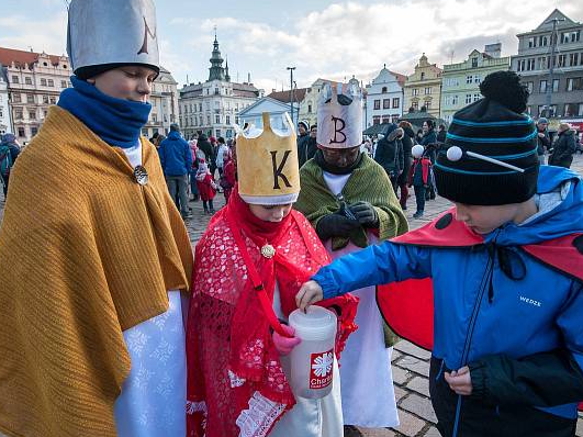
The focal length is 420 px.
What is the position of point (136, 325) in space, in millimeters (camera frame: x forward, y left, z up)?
(1612, 600, -415)

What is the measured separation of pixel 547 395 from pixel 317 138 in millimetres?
2020

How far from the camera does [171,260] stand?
176cm

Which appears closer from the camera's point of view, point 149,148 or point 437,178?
point 437,178

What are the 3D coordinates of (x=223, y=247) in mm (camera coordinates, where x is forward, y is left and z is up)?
(1902, 311, -133)

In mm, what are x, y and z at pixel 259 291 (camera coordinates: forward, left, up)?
(1806, 138, -317)

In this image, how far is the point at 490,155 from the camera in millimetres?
1428

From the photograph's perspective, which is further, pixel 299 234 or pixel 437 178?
pixel 299 234

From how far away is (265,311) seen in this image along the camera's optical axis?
1772 mm

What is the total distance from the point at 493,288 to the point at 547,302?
0.57 feet

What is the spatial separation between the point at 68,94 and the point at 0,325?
89cm

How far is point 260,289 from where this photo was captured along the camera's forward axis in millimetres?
1812

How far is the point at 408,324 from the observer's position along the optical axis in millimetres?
2173

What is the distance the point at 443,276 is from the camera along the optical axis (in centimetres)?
171

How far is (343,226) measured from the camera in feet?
8.35

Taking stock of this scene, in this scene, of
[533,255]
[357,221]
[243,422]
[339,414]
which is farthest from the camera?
[357,221]

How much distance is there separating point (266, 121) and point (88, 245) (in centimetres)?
94

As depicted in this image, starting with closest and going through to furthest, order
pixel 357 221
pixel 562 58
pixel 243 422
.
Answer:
pixel 243 422 → pixel 357 221 → pixel 562 58

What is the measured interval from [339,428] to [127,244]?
140cm

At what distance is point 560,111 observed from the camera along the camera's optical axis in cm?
4525

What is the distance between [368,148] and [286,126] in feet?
57.9

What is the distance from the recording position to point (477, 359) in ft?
4.80

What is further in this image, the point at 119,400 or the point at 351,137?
the point at 351,137
